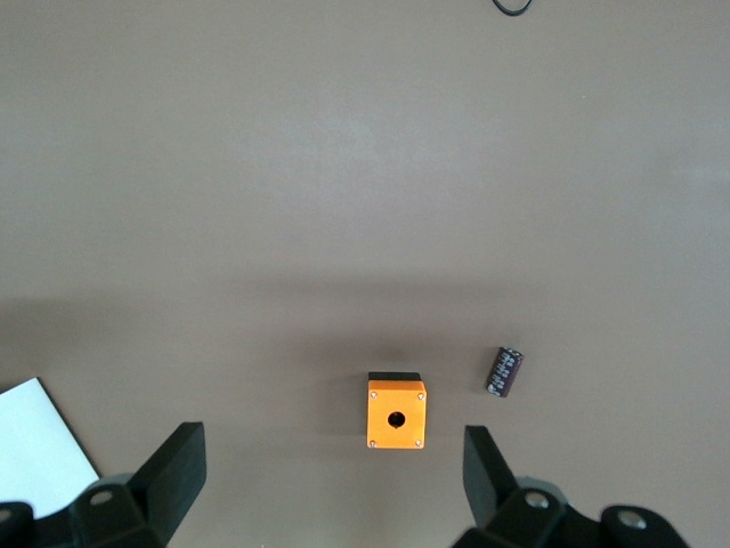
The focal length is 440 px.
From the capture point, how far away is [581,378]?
2.007ft

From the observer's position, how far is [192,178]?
564 millimetres

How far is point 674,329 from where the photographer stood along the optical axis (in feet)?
1.98

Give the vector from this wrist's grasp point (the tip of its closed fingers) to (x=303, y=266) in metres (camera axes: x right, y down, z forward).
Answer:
(-0.073, -0.072, 0.420)

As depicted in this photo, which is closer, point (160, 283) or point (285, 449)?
point (160, 283)

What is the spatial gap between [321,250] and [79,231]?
0.32 meters

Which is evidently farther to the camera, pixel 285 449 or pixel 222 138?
pixel 285 449

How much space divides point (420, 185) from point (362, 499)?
17.82 inches

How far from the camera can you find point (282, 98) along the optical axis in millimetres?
550

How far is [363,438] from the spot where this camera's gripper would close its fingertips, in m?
0.49

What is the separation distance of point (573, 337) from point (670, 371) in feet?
0.49

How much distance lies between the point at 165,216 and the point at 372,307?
295 millimetres

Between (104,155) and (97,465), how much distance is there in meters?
0.43

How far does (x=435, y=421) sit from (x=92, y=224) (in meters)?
0.53

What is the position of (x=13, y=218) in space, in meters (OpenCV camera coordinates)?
(-0.462, -0.074, 0.569)

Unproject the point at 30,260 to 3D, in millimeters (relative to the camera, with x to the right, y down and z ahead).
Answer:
(-446, -20, 578)

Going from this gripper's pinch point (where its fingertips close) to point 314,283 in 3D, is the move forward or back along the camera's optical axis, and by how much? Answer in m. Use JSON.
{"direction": "forward", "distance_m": 0.423}

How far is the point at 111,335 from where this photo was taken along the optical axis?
59.5cm

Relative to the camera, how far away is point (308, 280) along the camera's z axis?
1.924ft

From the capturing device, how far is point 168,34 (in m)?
0.54

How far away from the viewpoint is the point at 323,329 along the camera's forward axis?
23.51 inches

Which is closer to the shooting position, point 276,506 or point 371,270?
point 371,270

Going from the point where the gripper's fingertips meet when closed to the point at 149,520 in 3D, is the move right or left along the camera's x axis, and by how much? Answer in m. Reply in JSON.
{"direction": "left", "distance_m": 0.046}

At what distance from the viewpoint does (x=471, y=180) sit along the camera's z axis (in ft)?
1.87

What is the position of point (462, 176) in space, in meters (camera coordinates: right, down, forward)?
(0.122, -0.128, 0.568)
